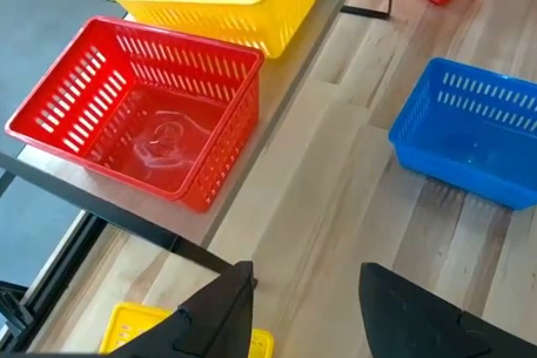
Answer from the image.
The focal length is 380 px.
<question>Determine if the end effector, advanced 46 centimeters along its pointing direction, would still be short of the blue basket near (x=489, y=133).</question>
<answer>no</answer>
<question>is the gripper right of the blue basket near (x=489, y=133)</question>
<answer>no</answer>
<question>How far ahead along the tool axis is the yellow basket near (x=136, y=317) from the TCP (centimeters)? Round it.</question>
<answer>Something like 21 centimeters.</answer>
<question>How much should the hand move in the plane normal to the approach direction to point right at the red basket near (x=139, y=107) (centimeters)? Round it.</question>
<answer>You'd move 13 centimeters left and 3 centimeters up.</answer>
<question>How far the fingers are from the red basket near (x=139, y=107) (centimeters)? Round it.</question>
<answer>I estimate 26 centimeters.</answer>
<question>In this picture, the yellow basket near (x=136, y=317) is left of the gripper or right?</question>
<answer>That's left.</answer>
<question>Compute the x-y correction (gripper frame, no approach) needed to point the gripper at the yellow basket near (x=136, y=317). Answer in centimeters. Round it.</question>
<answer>It's 15 centimeters left and 16 centimeters down.</answer>
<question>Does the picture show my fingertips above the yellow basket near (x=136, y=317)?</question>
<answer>Yes.</answer>
